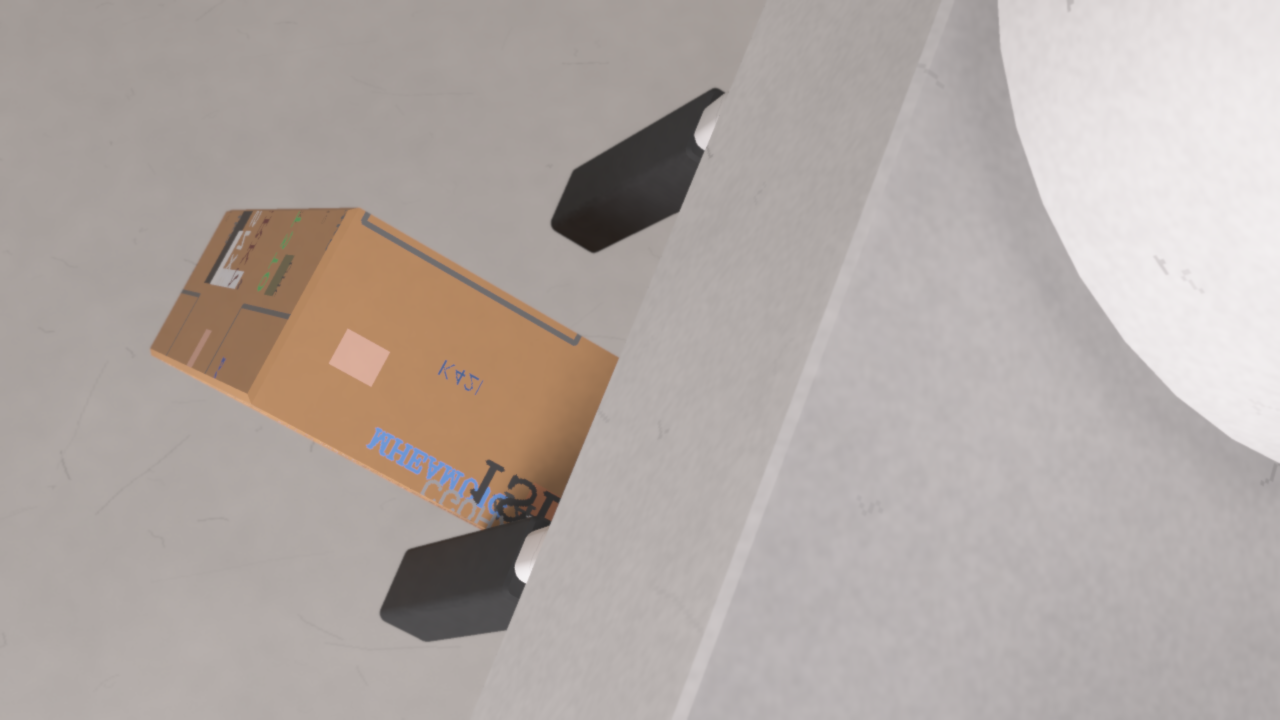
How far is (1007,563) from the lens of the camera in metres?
0.128

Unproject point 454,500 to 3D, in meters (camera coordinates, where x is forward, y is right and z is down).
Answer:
(0.239, -0.021, 0.016)

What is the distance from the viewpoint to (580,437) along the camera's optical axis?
24.4 cm

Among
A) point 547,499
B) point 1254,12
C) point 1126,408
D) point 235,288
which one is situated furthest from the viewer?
point 235,288

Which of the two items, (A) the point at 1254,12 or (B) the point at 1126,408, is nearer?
(A) the point at 1254,12

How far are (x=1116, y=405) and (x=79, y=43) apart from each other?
0.880 m

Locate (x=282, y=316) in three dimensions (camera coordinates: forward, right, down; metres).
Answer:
(0.235, -0.040, -0.005)

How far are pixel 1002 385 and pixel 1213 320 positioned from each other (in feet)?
0.044

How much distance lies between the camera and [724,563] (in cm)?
12.0

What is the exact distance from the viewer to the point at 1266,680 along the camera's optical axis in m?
0.136

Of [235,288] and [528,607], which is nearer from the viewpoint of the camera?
[528,607]

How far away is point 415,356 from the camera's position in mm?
236

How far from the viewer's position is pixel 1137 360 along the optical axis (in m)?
0.136

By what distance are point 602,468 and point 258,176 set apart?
752 mm

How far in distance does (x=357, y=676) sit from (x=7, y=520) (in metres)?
0.149

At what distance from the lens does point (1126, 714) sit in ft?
0.428

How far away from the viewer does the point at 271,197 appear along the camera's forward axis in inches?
34.02

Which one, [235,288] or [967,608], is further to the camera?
[235,288]

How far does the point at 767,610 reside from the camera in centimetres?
12.0

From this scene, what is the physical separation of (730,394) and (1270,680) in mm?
40

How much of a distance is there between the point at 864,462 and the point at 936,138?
0.022 m

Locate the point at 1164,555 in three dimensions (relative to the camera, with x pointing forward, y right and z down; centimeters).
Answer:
(13.4, 3.4, 1.3)

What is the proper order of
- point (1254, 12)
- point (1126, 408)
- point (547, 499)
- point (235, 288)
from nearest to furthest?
point (1254, 12)
point (1126, 408)
point (547, 499)
point (235, 288)
